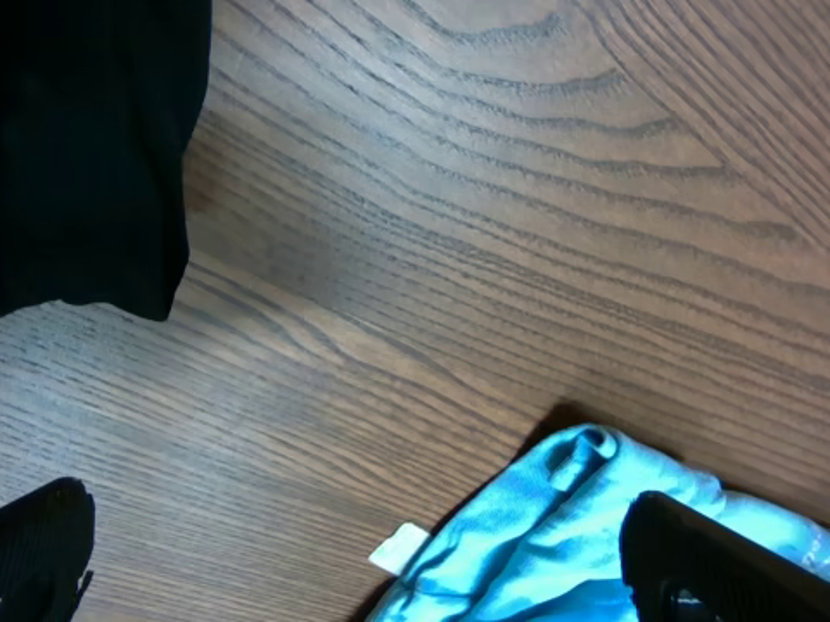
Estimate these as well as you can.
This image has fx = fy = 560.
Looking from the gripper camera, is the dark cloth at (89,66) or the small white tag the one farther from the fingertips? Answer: the small white tag
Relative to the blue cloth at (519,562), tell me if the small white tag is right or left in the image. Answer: left
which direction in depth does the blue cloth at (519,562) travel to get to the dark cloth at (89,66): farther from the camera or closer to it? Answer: closer
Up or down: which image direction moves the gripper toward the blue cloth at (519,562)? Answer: down
